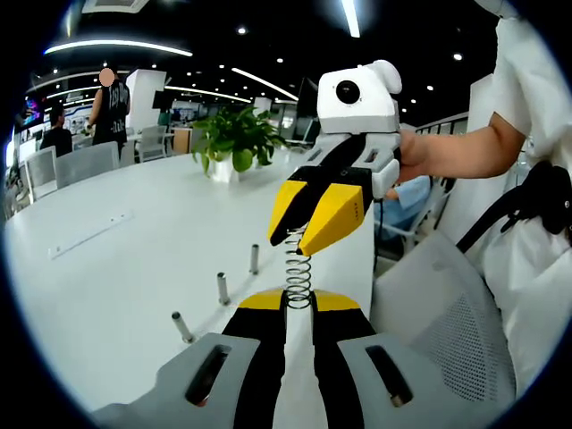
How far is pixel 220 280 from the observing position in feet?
0.721

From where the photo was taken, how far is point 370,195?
4.65 inches

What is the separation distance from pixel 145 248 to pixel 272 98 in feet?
21.706

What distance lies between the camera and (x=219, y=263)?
0.318m

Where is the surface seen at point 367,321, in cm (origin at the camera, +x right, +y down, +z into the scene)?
(3.3, 5.0, 7.0)

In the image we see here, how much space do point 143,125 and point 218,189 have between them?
562.1cm

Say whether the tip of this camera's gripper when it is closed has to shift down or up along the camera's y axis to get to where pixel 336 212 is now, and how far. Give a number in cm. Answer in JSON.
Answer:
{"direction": "up", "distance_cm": 5.8}

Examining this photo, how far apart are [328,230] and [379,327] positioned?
26.2cm

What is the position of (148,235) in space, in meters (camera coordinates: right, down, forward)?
(-0.322, 0.056, 0.328)

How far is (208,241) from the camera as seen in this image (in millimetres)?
366

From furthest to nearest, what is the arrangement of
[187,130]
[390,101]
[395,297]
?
[187,130] > [395,297] > [390,101]

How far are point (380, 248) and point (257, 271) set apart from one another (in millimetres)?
1019

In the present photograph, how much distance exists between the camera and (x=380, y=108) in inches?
5.16

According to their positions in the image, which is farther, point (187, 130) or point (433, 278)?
point (187, 130)

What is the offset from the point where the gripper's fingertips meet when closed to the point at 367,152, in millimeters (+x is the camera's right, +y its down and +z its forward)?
(53, -103, 18)

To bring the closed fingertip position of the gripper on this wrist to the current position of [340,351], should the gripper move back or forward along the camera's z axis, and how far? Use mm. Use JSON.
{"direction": "back", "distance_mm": 64}

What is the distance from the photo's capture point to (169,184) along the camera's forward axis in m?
0.599

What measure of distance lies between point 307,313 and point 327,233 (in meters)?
0.210

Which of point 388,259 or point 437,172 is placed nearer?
point 437,172

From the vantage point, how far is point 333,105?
15.1cm

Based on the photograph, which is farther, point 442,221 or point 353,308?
point 442,221

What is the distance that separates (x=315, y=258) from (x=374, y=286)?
135 millimetres

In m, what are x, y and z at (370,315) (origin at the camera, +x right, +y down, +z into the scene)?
(0.138, 0.189, 0.285)

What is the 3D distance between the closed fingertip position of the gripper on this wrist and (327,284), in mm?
225

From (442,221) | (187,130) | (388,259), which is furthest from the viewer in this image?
(187,130)

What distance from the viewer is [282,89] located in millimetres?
5160

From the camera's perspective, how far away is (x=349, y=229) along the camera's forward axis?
0.110 meters
